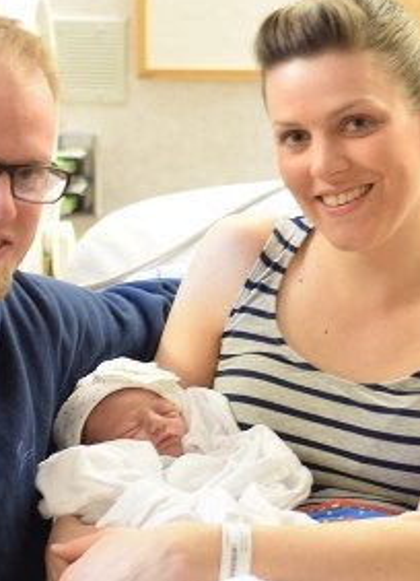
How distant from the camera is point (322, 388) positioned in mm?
1931

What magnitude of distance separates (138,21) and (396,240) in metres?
1.40

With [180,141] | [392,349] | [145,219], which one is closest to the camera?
[392,349]

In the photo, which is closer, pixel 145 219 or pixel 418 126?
pixel 418 126

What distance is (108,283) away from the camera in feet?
8.36

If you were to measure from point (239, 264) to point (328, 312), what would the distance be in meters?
0.14

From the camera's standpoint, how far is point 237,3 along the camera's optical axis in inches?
127

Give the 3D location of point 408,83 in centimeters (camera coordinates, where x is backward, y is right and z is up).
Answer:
(-189, 23, 24)

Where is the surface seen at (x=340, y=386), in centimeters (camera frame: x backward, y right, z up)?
(-192, 15, -11)

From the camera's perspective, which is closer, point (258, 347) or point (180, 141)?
point (258, 347)

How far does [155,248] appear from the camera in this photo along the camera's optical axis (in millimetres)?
2654

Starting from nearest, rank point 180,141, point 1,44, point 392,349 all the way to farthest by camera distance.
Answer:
1. point 1,44
2. point 392,349
3. point 180,141

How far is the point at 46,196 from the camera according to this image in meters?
1.66

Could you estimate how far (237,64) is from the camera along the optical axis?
128 inches

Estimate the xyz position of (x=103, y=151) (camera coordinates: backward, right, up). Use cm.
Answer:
(-330, -21, 28)

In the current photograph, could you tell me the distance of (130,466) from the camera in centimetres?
184

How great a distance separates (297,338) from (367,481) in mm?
200

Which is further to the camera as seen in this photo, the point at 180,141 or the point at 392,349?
the point at 180,141

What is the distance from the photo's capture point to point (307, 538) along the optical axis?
5.50ft

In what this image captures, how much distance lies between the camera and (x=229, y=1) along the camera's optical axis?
3.23m

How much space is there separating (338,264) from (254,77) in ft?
4.28

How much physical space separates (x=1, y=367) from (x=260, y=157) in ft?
5.20

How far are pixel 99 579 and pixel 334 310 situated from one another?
1.72ft
